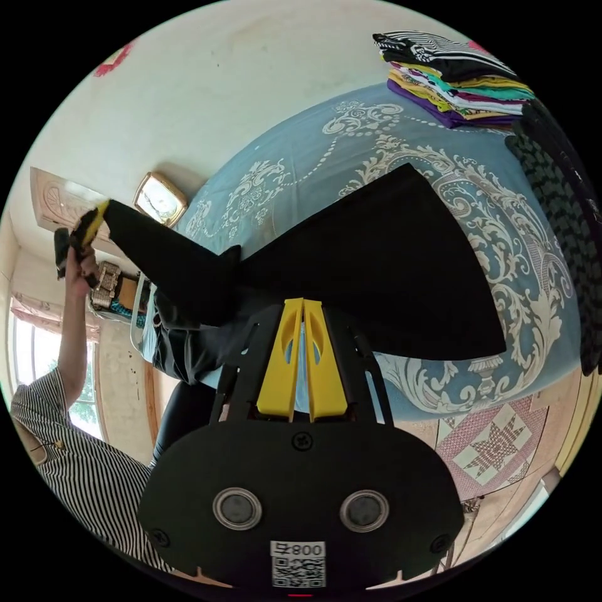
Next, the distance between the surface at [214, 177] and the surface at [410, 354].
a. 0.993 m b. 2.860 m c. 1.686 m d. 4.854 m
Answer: a
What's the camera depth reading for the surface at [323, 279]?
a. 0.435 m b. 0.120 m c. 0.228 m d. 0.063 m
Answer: c
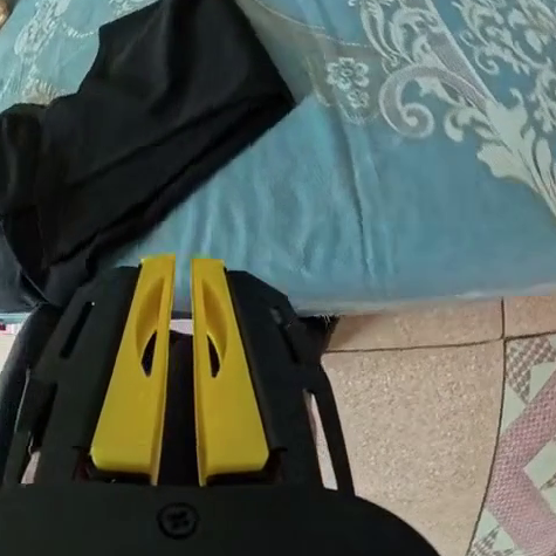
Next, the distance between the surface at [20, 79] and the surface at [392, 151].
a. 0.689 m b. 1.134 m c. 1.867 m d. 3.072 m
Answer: a
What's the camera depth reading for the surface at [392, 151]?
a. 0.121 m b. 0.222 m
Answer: b
